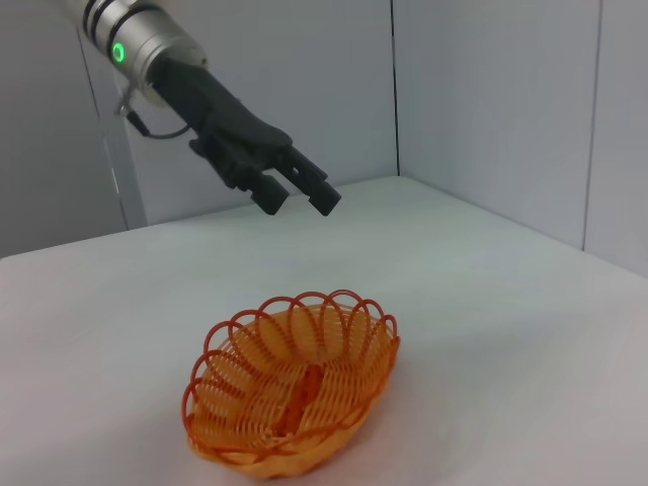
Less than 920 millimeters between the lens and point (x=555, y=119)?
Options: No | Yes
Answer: Yes
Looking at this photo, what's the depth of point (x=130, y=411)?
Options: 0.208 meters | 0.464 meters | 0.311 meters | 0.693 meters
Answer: 0.464 meters
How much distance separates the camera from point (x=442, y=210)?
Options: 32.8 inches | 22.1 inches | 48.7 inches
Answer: 32.8 inches
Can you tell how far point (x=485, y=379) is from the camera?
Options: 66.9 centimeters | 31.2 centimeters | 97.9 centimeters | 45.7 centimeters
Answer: 45.7 centimeters
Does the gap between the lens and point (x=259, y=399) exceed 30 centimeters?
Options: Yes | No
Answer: Yes
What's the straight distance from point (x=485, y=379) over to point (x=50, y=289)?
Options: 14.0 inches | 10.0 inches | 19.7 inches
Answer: 19.7 inches
